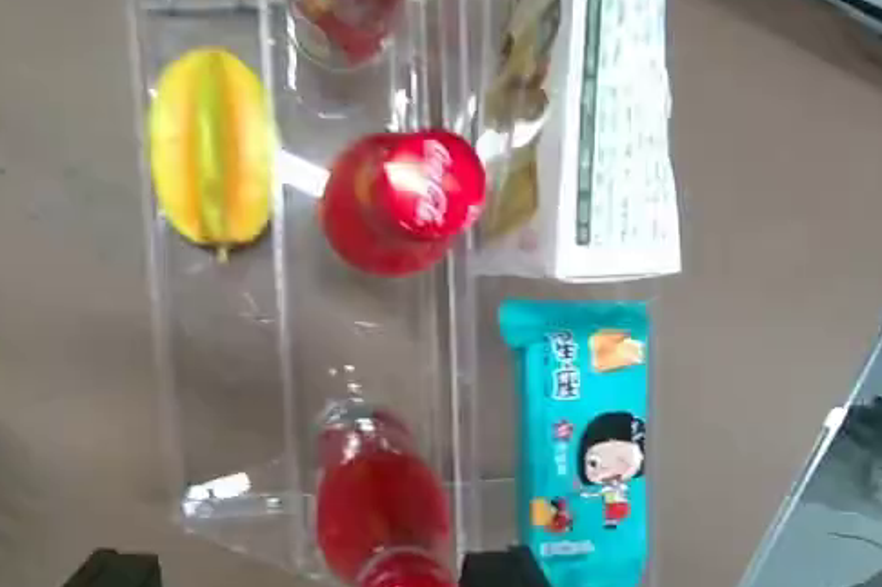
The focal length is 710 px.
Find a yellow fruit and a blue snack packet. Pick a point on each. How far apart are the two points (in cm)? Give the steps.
Yellow fruit: pixel (211, 128), depth ~ 35.8 cm
Blue snack packet: pixel (582, 353), depth ~ 26.1 cm
Gap across the image ~ 19.5 cm
Depth gap = 35.8 - 26.1 = 9.7 cm
Total distance = sqrt(gap across the image**2 + depth gap**2) = sqrt(19.5**2 + 9.7**2) = 21.8 cm
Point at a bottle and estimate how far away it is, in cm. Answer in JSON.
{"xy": [384, 522], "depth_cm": 22.9}
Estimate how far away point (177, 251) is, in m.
0.43
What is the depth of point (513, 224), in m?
0.23
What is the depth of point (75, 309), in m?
0.42
